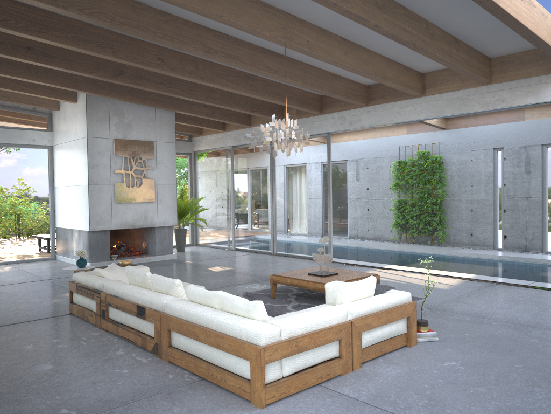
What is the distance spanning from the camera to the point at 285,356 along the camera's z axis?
11.2ft

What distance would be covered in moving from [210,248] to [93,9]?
8.32m

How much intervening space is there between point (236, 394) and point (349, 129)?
6924mm

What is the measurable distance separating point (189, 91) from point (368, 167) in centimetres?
696

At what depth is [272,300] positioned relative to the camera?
6.55 metres

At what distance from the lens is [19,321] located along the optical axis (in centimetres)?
571

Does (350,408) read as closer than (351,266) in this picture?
Yes

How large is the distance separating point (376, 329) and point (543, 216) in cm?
855

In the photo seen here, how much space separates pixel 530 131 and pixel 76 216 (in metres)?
10.4

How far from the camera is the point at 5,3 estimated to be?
603 centimetres

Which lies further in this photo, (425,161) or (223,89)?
(425,161)

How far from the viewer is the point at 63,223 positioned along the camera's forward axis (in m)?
10.8

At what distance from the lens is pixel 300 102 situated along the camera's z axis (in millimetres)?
9595

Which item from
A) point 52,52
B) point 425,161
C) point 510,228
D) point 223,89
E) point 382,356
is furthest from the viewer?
point 425,161

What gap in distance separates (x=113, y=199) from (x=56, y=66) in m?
3.24

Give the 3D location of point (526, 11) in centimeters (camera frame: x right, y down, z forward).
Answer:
(279, -217, 531)

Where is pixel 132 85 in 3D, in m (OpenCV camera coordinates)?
(-2.55, -2.15, 8.49)

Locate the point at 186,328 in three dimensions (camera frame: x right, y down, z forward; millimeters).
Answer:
(-734, 1006, 3957)

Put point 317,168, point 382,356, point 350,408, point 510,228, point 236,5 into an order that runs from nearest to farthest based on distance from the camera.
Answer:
point 350,408 → point 382,356 → point 236,5 → point 317,168 → point 510,228

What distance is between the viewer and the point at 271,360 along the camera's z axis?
3.32 meters

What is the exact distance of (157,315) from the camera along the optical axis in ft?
14.2

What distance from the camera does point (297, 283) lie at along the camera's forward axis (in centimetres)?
626

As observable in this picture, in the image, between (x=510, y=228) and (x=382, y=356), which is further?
(x=510, y=228)
